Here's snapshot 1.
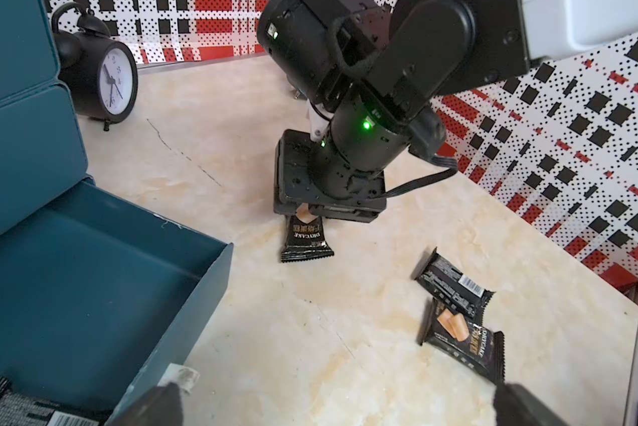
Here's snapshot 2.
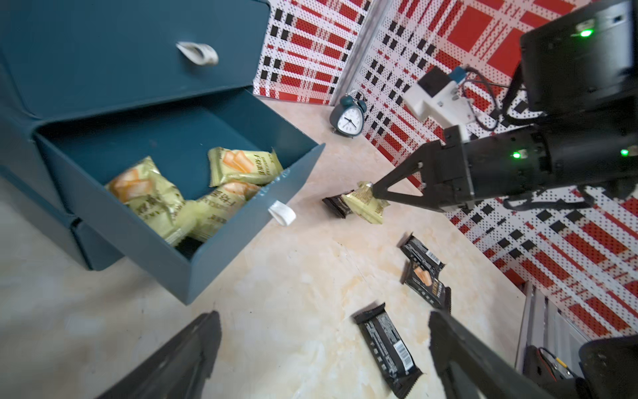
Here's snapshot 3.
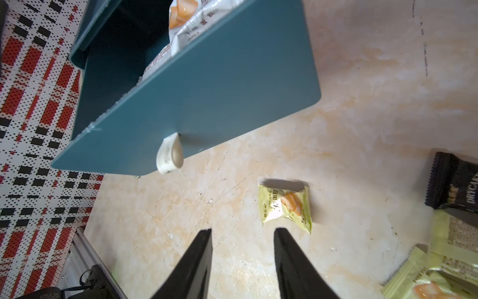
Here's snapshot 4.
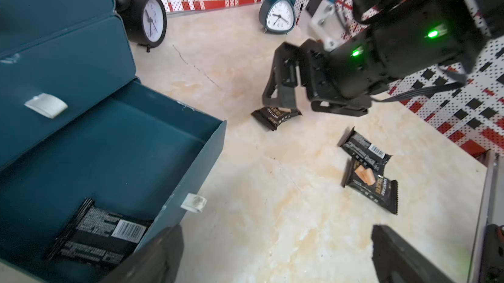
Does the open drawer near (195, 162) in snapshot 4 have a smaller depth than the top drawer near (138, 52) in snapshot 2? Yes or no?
no
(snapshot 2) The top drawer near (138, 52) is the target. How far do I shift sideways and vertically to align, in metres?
0.116 to the left / 0.101 up
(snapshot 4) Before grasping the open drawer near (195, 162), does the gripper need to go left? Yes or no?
yes
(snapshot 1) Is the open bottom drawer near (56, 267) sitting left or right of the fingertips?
left
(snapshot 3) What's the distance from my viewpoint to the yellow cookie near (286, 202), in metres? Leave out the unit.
0.211
